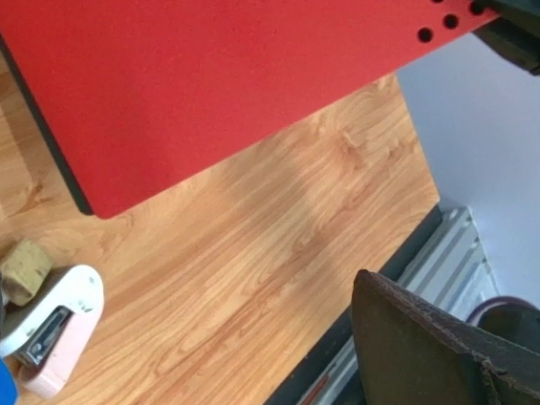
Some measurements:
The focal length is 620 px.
Okay, how far behind point (121, 5) does point (388, 173) sit? Answer in a sentence. Compared with point (121, 5), point (388, 173) is farther from the lens by 14.3 in.
Distance of point (202, 159) from the lens? Answer in a sentence. The picture puts point (202, 159) at a depth of 12.5 in.
Find the real distance, not the image one, between point (19, 53) and point (328, 33). Answer in a sentence. A string stretched from point (19, 53) to point (328, 33) would measure 6.2 in.
How far away from the viewer does point (328, 33) sit? Answer in a sentence. Relative to the camera, point (328, 33) sits at a depth of 12.7 in.
